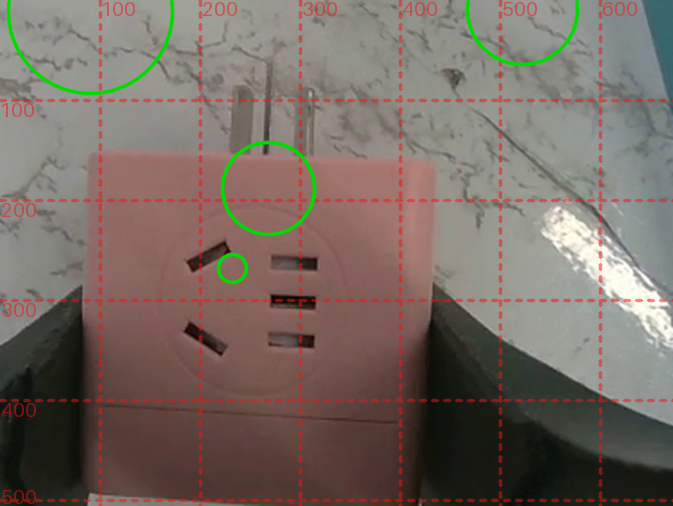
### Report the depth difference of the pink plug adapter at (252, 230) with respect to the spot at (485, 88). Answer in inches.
-2.3

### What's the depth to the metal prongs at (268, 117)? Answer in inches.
6.8

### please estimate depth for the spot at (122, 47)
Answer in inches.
6.8

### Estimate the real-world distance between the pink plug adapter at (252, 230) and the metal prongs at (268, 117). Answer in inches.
2.6

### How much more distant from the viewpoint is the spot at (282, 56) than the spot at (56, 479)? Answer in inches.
2.7

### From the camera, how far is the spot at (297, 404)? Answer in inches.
4.6

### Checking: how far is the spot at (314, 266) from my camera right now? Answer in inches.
4.6

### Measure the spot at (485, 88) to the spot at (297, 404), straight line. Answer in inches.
3.8

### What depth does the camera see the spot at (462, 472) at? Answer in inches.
4.3

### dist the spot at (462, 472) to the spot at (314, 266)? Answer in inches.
1.5

